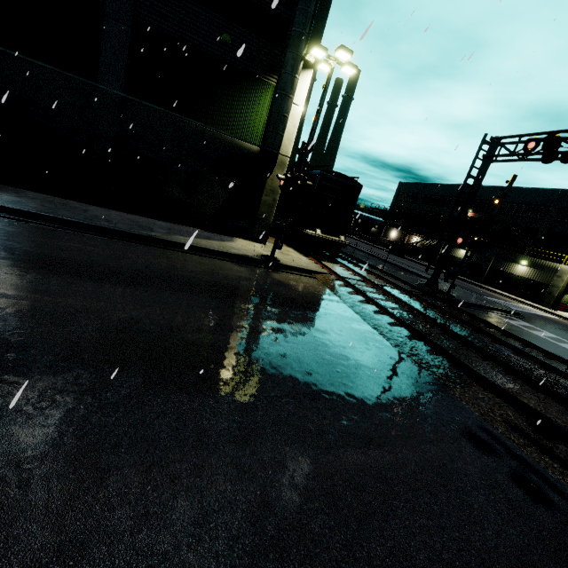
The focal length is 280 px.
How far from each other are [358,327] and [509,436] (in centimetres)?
413

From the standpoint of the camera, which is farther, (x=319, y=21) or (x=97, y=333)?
(x=319, y=21)

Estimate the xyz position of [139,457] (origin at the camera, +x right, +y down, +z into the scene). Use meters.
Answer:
(-1.47, 1.77, 2.90)

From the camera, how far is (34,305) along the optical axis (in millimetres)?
4859

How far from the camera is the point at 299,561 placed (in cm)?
244

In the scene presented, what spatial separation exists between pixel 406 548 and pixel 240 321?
15.4 ft

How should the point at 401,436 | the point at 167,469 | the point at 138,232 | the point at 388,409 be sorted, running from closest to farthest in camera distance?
the point at 167,469
the point at 401,436
the point at 388,409
the point at 138,232

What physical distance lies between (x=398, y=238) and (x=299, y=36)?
57.5 metres

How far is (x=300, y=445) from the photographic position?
3.64 meters

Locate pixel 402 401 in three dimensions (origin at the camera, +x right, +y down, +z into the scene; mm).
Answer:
(2218, 2201, 5316)

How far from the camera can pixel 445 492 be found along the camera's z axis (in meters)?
3.60

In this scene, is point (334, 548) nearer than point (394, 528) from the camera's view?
Yes

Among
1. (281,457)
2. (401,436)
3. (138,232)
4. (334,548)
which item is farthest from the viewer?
(138,232)

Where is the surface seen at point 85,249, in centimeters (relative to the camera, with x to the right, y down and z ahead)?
(-569, -98, 815)

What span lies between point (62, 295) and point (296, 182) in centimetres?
914

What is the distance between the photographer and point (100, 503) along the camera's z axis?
7.95 feet

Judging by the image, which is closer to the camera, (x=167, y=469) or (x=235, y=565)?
(x=235, y=565)

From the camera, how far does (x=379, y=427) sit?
442cm

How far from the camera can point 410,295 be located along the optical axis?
1450 cm

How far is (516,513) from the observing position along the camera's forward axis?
360 centimetres

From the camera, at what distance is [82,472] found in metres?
2.61

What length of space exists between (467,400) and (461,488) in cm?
279

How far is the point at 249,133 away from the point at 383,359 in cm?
1298
